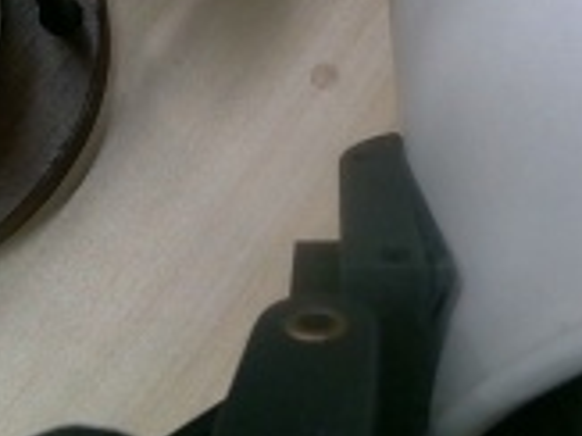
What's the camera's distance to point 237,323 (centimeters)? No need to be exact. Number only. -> 17
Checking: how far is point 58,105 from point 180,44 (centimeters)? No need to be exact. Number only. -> 3
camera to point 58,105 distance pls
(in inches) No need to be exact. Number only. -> 6
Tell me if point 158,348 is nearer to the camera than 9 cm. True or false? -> False.
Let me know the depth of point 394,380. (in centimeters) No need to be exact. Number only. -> 8
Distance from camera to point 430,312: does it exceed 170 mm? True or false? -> False.
